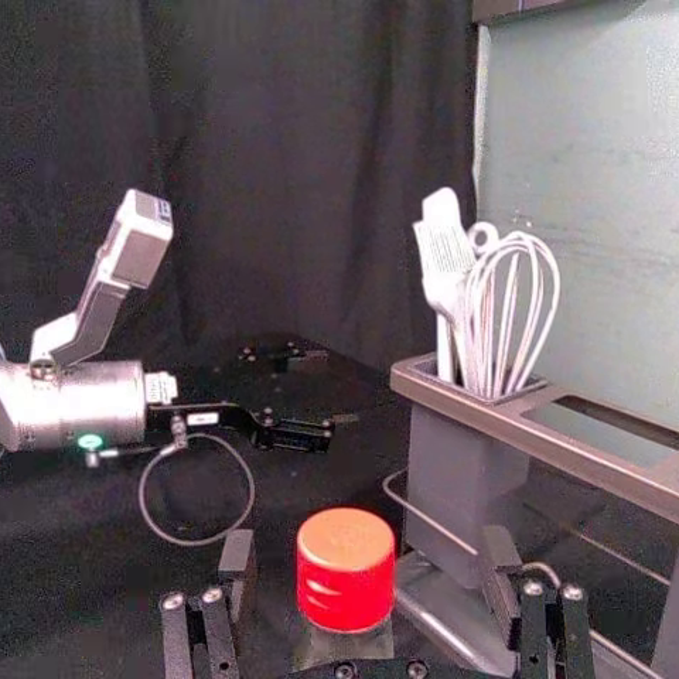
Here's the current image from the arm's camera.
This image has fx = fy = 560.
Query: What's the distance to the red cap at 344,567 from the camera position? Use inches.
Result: 5.9 inches
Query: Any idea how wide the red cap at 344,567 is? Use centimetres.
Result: 2.9 centimetres
